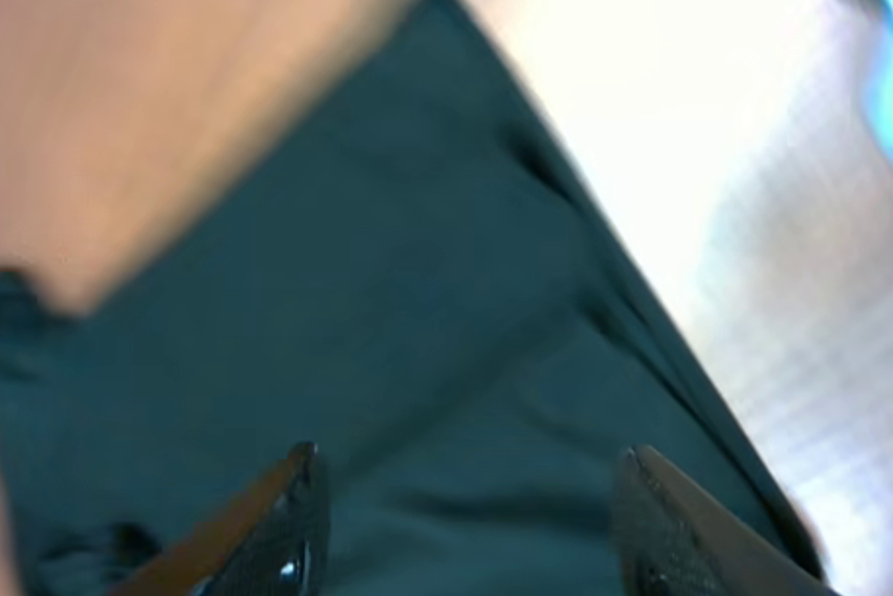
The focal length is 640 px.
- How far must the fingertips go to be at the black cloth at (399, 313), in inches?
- The gap from the gripper tips to the black cloth at (399, 313) is around 9.0 in.
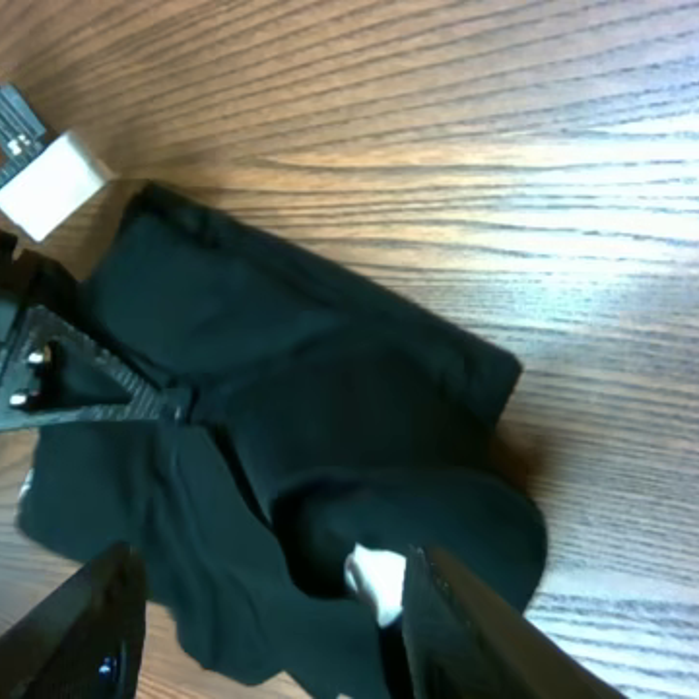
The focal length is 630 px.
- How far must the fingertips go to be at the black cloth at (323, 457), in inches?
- The gap from the gripper tips to the black cloth at (323, 457) is around 6.8 in.
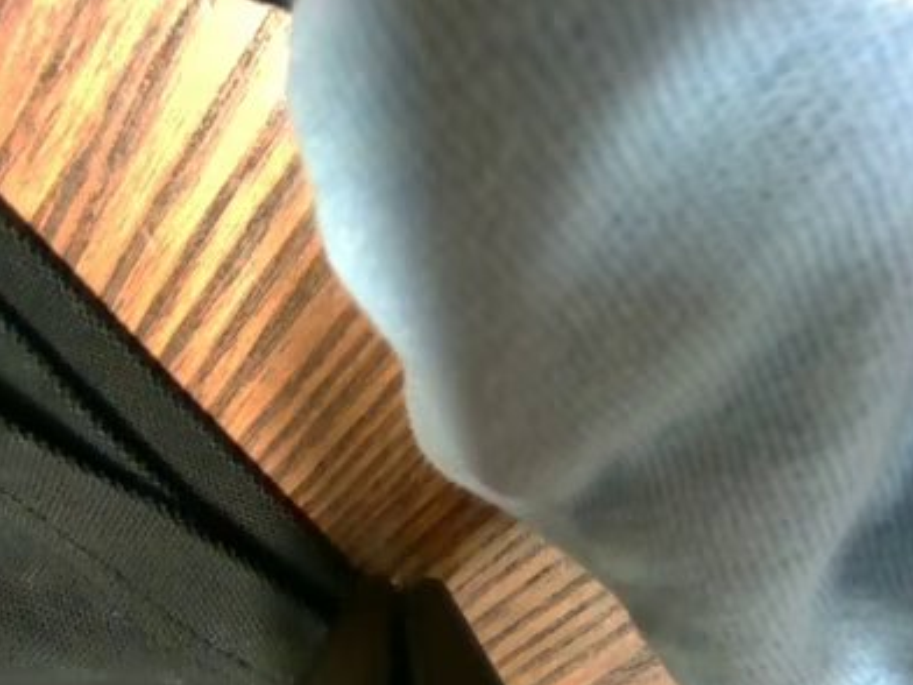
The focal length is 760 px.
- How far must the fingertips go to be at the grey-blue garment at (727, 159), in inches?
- The gap from the gripper tips to the grey-blue garment at (727, 159) is around 2.6 in.
